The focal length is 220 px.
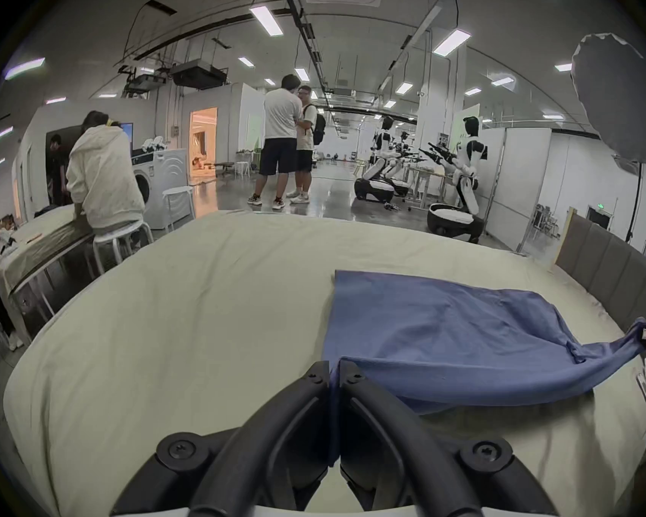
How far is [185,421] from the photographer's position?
0.171 m

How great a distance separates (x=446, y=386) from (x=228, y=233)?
719 millimetres

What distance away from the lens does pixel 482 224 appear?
7.091ft

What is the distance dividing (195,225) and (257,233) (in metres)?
0.291

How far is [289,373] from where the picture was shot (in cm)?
26.0

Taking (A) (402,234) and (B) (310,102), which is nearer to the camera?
(A) (402,234)

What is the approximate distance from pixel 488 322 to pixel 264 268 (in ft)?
1.694

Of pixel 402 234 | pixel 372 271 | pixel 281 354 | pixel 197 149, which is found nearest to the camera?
pixel 281 354

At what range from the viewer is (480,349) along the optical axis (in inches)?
10.23

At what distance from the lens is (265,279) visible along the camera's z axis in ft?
1.507

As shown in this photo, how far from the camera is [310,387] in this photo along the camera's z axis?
82 mm

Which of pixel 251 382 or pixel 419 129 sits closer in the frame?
pixel 251 382

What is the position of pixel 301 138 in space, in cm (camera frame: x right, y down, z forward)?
(-30.6, -165.9, 269.5)

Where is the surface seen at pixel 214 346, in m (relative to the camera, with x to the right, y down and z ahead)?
(-0.166, 0.131, 0.284)

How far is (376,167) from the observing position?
3592mm

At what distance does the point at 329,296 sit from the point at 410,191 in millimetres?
5021

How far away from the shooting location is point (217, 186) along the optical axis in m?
4.560

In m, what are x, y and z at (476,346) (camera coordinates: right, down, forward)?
(0.246, 0.138, 0.267)

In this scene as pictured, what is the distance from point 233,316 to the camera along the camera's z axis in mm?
347

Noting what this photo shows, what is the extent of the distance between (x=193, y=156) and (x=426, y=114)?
24.596 ft

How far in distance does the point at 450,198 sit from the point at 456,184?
7.610ft

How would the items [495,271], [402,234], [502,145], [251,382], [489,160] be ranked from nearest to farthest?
[251,382] < [495,271] < [402,234] < [502,145] < [489,160]

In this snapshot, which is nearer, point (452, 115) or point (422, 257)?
point (422, 257)
